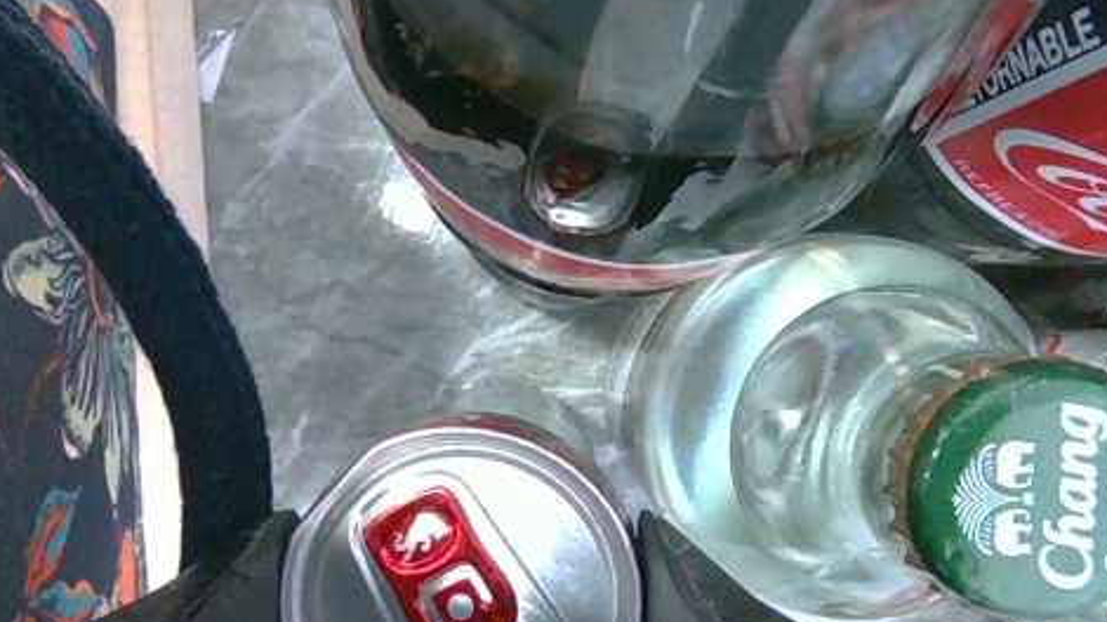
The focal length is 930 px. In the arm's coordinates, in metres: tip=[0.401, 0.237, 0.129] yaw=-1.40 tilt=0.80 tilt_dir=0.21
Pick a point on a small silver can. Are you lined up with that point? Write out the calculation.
Small silver can: at (462, 592)
Spot straight below the gripper: (465, 538)
Gap right in the picture ≈ 0.001 m
Gap up in the picture ≈ -0.003 m
Picture right, in the arm's axes = (cos(yaw), sin(yaw)) = (cos(-1.40), sin(-1.40)) = (0.170, -0.985)
Picture up, in the arm's axes = (-sin(yaw), cos(yaw)) = (0.985, 0.170)
Move = gap right * picture right + gap up * picture up = 0.001 * (0.170, -0.985) + (-0.003) * (0.985, 0.170) = (-0.003, -0.001) m
Goal = tip + move = (0.401, 0.237) + (-0.003, -0.001) = (0.398, 0.236) m
Length of the move = sqrt((-0.003)^2 + (-0.001)^2) = 0.003 m
Lined up (within 0.02 m)? 0.003 < 0.02, so yes
